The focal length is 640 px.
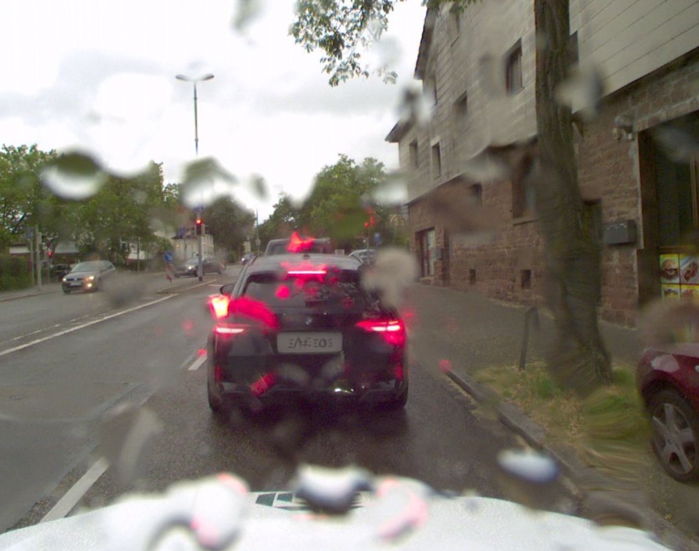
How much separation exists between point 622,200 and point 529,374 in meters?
5.14

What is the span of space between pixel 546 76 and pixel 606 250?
5586 mm

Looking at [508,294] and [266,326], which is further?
[508,294]

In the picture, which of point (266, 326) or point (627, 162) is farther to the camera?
point (627, 162)

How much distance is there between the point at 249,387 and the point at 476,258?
44.3ft

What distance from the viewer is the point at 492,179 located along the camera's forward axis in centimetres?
1679

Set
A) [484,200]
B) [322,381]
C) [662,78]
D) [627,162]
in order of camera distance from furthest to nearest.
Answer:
1. [484,200]
2. [627,162]
3. [662,78]
4. [322,381]

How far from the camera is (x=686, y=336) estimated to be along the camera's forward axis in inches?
159

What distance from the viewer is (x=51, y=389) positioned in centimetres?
704

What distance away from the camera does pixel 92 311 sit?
55.0ft

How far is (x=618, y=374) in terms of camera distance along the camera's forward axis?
19.6 feet

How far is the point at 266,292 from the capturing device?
542 cm

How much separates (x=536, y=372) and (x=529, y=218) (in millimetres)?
8384

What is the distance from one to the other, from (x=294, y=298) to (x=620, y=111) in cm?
749

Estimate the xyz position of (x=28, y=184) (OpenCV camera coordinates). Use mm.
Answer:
(-27163, -7564, 51306)

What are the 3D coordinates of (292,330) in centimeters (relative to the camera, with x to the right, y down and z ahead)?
(-51, 45, 541)

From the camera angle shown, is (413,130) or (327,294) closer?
(327,294)

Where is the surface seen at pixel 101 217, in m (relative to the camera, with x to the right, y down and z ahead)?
(-21.83, -4.98, 53.95)

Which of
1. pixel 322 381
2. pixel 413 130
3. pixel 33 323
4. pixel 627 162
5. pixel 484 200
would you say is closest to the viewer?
pixel 322 381

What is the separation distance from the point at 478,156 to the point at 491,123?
47.7 inches

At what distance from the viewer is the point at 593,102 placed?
10987 millimetres

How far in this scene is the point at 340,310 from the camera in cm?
542

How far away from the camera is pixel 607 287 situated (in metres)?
11.1
